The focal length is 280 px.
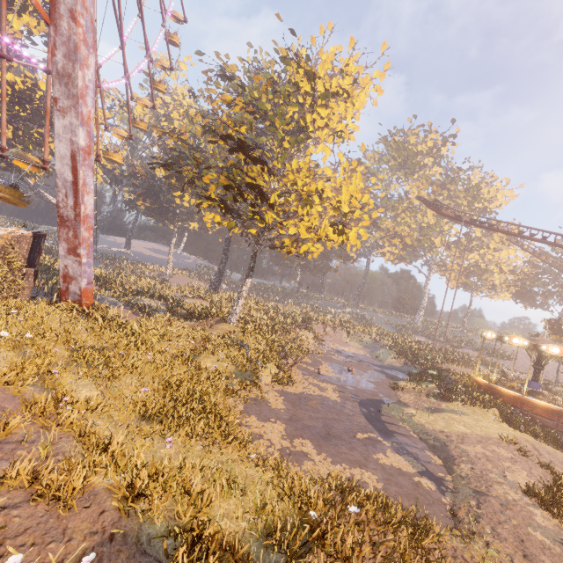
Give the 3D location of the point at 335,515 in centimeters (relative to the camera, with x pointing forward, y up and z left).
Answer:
(520, -433, -100)

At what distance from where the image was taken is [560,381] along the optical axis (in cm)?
3378

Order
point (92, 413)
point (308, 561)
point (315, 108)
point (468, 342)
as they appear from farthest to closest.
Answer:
point (468, 342) → point (315, 108) → point (92, 413) → point (308, 561)

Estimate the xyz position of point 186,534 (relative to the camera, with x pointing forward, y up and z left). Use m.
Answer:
(4.21, -3.78, 1.43)

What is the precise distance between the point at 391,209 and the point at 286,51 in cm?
4239

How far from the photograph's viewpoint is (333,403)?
44.8ft

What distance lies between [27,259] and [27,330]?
6552mm

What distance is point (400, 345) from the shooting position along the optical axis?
3180 centimetres

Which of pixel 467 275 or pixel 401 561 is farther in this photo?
pixel 467 275

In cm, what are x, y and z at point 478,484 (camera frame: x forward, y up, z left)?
(879, -633, -614)

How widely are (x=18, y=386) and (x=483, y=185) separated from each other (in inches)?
2596

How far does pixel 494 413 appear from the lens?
16422 mm

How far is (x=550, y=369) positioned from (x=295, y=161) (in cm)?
4595

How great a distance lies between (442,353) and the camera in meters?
32.9

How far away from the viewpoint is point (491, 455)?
10.9 metres

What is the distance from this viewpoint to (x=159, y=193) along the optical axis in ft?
162

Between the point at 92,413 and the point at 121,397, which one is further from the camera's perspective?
the point at 121,397

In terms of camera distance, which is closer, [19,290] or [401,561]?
[401,561]

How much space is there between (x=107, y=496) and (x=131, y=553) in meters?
1.22

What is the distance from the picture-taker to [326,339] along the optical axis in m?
33.3

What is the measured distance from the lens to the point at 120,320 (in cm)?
1502

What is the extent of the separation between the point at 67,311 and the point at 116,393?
8918mm

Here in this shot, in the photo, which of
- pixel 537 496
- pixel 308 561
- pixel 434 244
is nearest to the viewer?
pixel 308 561
